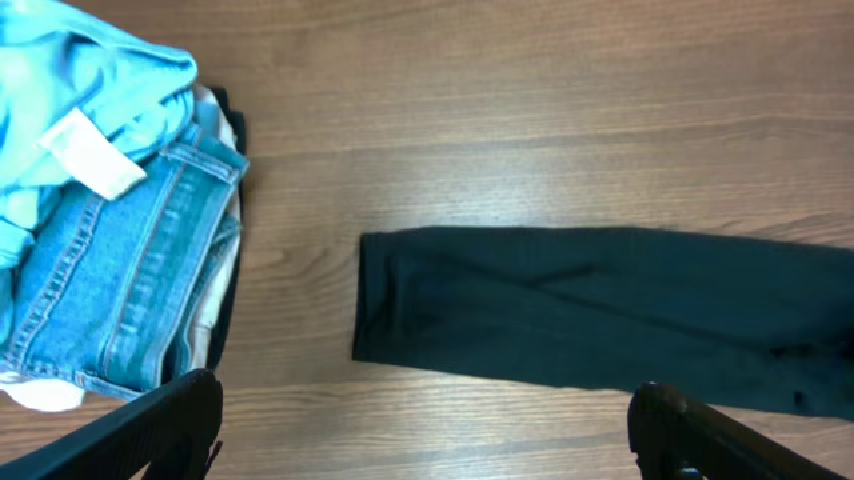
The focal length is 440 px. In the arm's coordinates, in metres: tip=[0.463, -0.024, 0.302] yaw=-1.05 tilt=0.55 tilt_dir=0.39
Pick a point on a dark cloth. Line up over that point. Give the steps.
Dark cloth: pixel (577, 307)
Spot straight below the gripper: (399, 306)
Error right in the picture ≈ 0.167 m
Error up in the picture ≈ 0.000 m
Picture right, in the arm's axes = (cos(yaw), sin(yaw)) = (cos(-1.05), sin(-1.05)) = (0.498, -0.867)
Picture up, in the arm's axes = (-sin(yaw), cos(yaw)) = (0.867, 0.498)
Move = error right × picture right + error up × picture up = 0.167 × (0.498, -0.867) + 0.000 × (0.867, 0.498) = (0.083, -0.145) m
Target = tip + move = (0.463, -0.024) + (0.083, -0.145) = (0.546, -0.169) m
Distance to move = √(0.083² + (-0.145)²) = 0.167 m
Lined up to begin with (within 0.02 m)? 0.167 ≥ 0.02, so no
